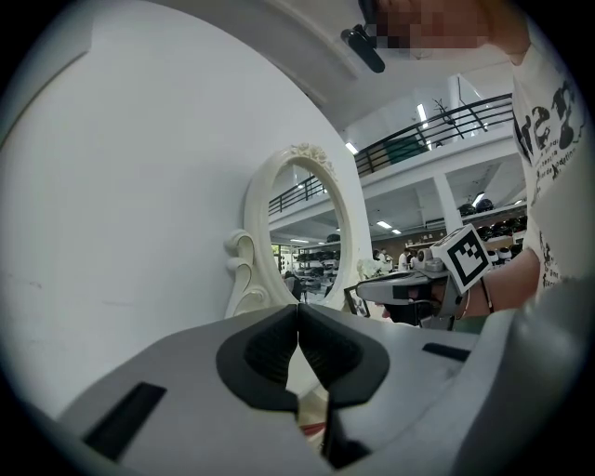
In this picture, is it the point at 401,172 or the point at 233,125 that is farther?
the point at 401,172

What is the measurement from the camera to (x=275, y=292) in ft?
1.135

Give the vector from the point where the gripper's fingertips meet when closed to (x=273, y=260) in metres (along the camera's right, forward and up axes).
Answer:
(-0.070, 0.246, -0.011)

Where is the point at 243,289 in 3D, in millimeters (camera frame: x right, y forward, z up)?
(-127, 304, -125)

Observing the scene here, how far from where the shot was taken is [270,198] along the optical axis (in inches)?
15.70

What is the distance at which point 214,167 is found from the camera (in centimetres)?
33.8

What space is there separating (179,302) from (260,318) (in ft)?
1.006

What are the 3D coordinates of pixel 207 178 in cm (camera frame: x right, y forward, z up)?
(-24.1, 32.4, 15.3)

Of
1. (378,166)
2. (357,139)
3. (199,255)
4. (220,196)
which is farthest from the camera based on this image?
(357,139)

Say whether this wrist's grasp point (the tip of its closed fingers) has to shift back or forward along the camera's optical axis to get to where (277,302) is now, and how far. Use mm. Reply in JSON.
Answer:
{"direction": "forward", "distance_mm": 238}

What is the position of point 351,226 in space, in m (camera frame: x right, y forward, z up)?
(0.288, 0.716, 0.051)

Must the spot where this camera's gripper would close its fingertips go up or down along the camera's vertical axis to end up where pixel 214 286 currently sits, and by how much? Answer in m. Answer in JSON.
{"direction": "down", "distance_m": 0.071}

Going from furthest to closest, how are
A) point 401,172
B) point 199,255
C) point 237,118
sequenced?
point 401,172 > point 237,118 > point 199,255

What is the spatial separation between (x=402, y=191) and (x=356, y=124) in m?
2.464

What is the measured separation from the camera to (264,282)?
0.334 meters

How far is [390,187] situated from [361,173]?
0.865 m

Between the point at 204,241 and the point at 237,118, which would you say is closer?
the point at 204,241

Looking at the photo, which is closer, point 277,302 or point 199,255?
point 199,255

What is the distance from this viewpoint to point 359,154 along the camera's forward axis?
3.052 meters

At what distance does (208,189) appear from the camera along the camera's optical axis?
32.5 cm

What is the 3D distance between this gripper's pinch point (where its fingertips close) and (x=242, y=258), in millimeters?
244

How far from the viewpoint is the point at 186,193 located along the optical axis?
11.24 inches

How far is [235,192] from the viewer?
1.232ft

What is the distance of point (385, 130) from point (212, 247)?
4.477m

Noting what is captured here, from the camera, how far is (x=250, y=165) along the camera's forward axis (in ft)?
1.376

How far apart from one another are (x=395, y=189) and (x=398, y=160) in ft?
2.330

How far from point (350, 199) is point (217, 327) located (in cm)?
85.6
